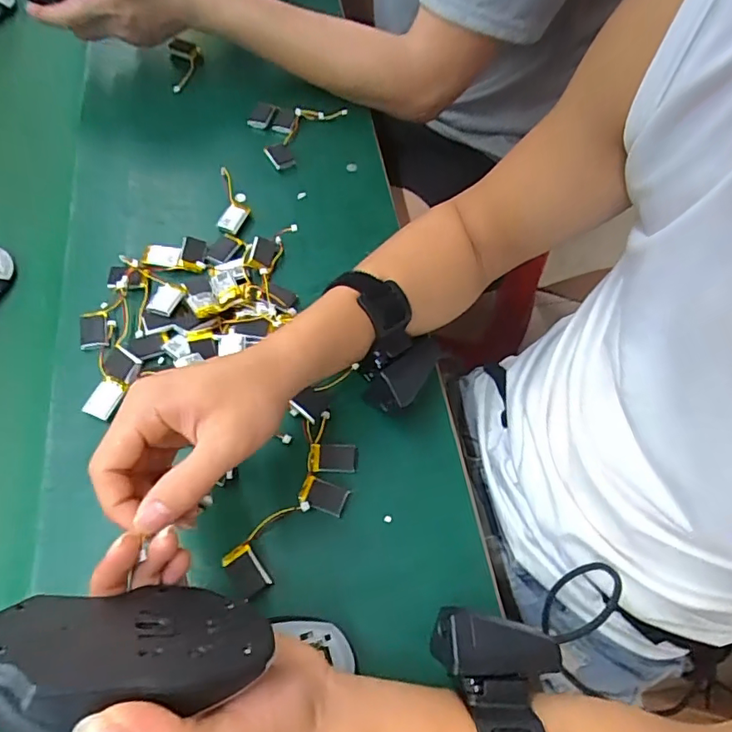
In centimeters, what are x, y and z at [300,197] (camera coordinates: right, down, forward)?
(-6.4, -16.6, 51.5)

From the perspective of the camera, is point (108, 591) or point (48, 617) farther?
point (108, 591)

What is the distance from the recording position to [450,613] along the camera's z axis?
29.8 cm

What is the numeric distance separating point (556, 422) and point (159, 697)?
327 mm

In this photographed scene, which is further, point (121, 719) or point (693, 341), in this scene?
point (693, 341)

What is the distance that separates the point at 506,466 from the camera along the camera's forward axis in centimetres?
45.3

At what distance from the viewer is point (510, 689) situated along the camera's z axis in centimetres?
28.7

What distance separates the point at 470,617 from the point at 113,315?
0.349 meters

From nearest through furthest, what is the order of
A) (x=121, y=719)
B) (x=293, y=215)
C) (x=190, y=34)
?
(x=121, y=719)
(x=293, y=215)
(x=190, y=34)

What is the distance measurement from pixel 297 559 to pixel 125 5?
1.656 ft

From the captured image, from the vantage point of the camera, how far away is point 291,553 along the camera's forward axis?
0.355 meters

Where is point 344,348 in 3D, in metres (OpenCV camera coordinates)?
(-0.014, -0.011, 0.352)

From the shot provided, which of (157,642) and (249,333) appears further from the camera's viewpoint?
(249,333)

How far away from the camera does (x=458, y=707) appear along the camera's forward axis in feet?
0.925

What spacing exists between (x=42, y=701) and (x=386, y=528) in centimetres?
23.0

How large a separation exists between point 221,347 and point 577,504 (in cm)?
29.3

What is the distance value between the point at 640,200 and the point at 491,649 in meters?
0.256

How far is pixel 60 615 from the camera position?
8.69 inches

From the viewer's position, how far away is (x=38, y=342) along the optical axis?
0.443 metres

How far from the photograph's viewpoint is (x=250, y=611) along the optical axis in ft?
1.101

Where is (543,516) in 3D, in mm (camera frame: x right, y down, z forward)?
(139, 118, 410)

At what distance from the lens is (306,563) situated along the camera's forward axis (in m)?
0.355

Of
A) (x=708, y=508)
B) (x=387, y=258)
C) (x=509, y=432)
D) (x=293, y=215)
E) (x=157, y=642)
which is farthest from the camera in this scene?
(x=293, y=215)
